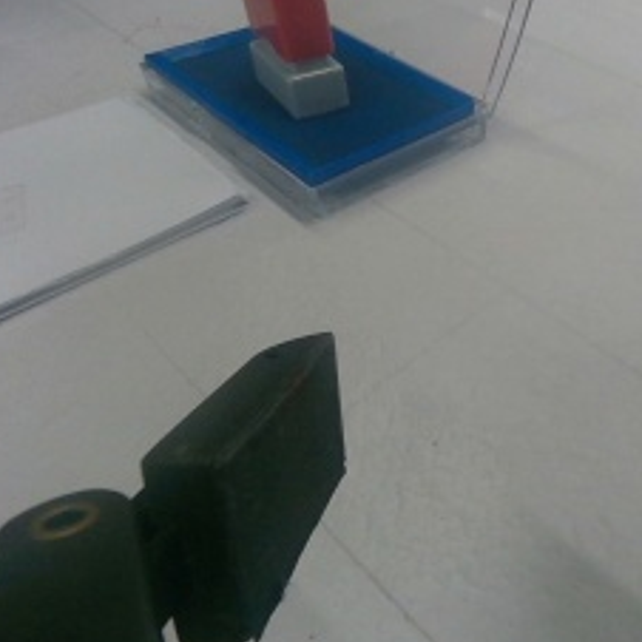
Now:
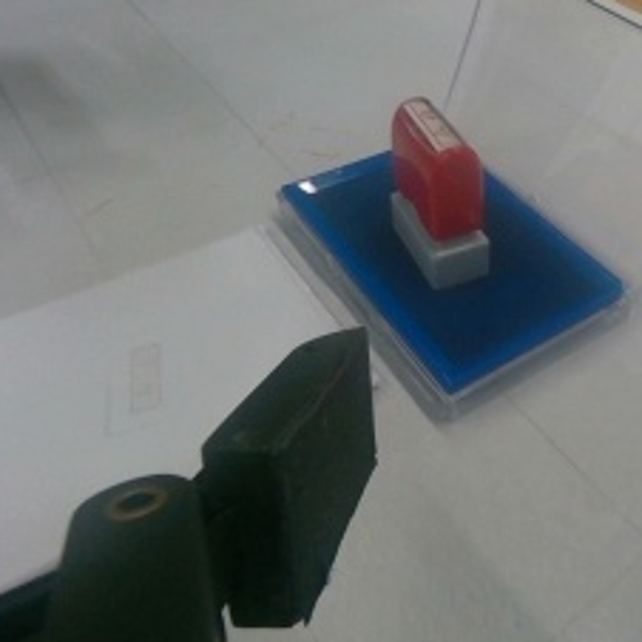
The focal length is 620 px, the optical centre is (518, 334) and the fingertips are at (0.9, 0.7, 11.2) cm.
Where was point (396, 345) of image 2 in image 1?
[260, 162]
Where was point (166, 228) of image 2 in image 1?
[28, 106]
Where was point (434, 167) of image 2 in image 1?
out of view
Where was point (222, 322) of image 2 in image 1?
[90, 166]
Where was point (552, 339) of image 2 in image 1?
[408, 143]
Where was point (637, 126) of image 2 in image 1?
out of view
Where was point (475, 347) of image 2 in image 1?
[337, 152]
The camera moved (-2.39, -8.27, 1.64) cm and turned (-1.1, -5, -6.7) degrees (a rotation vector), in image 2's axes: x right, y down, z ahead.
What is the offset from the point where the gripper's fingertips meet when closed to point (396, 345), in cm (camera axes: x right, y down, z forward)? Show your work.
Same point in image 1: (260, 162)
Lens distortion: small
Corrected for the turn = (260, 162) rotated by (1.1, 5, 6.7) degrees = (342, 129)
Disparity in y = 129 - 345 = -216 px
Pixels from centre = 129 - 334 = -205 px
Depth = (focal length * move down - pixels from centre * move ahead) / disparity = (620 * (-8.27) - (-205) * 1.64) / (-216) = (-5127.4 - (-336.2)) / (-216) = -4791.2 / (-216) = 22.2 cm
Right of the camera = (x - centre x) * depth / focal length = (396 - 518) * 22.2 / 620 = -4.4 cm
Down from the camera = (y - centre y) * depth / focal length = (345 - 334) * 22.2 / 620 = 0.4 cm
From the fingertips = (right, down, depth) - fingertips = (-4.4, 0.4, 22.2) - (0.9, 0.7, 11.2) = (-5.3, -0.3, 11.0) cm
Between the fingers? no
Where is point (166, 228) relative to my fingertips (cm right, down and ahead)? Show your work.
Same point in image 1: (28, 106)
Lens distortion: small
Corrected for the turn = (28, 106) rotated by (1.1, 5, 6.7) degrees = (135, 57)
Disparity in y = 57 - 228 = -171 px
Pixels from centre = 57 - 334 = -277 px
Depth = (focal length * move down - pixels from centre * move ahead) / disparity = (620 * (-8.27) - (-277) * 1.64) / (-171) = (-5127.4 - (-454.28)) / (-171) = -4673.12 / (-171) = 27.3 cm
Right of the camera = (x - centre x) * depth / focal length = (166 - 518) * 27.3 / 620 = -15.5 cm
Down from the camera = (y - centre y) * depth / focal length = (228 - 334) * 27.3 / 620 = -4.7 cm
From the fingertips = (right, down, depth) - fingertips = (-15.5, -4.7, 27.3) - (0.9, 0.7, 11.2) = (-16.4, -5.4, 16.1) cm
Between the fingers? no
